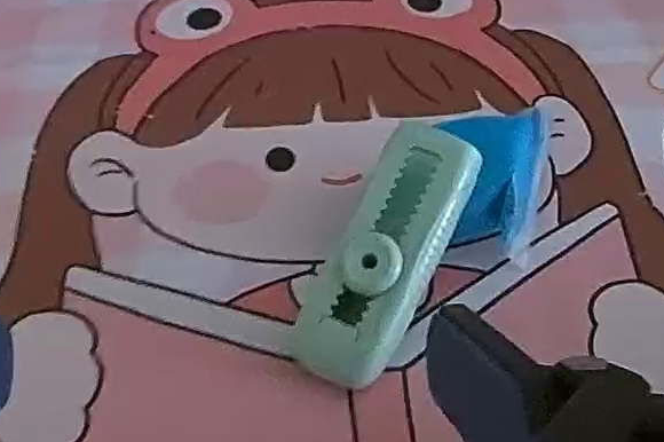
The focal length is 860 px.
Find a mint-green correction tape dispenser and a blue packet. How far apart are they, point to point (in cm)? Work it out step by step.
Mint-green correction tape dispenser: pixel (388, 249), depth ≈ 20.0 cm
Blue packet: pixel (508, 180), depth ≈ 21.8 cm
Gap across the image ≈ 3.9 cm
Depth gap = 21.8 - 20.0 = 1.8 cm
Total distance = sqrt(gap across the image^2 + depth gap^2) = sqrt(3.9^2 + 1.8^2) = 4.3 cm
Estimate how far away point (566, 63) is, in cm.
29.2
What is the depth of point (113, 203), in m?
0.257
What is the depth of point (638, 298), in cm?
21.3
